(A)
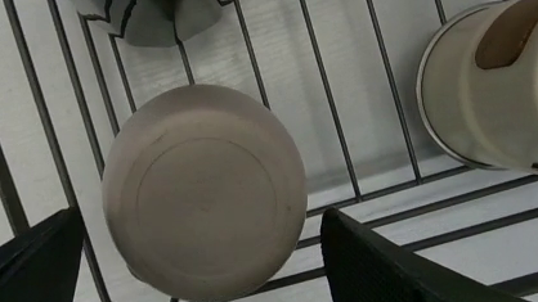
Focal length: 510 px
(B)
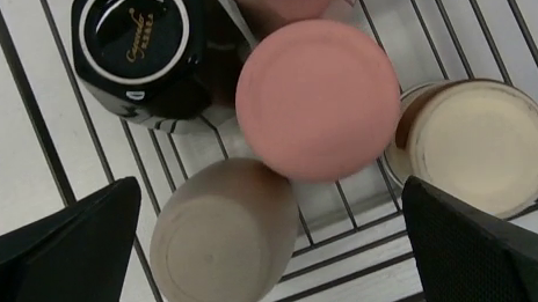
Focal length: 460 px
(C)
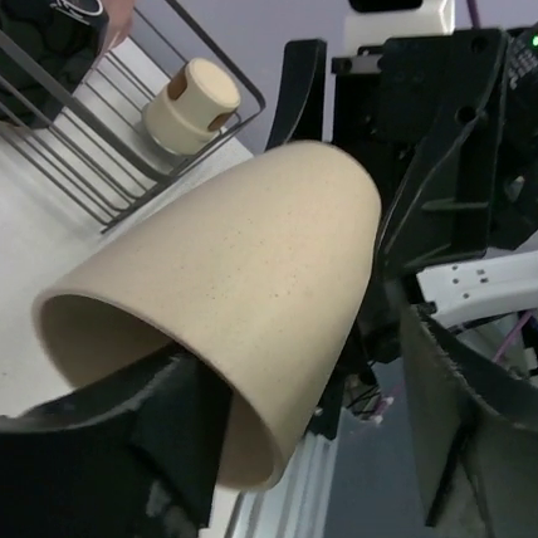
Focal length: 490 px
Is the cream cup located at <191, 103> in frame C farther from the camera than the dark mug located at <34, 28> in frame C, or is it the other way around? The more distant is the cream cup.
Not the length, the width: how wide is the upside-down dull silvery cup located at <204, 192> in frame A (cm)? 5.5 centimeters wide.
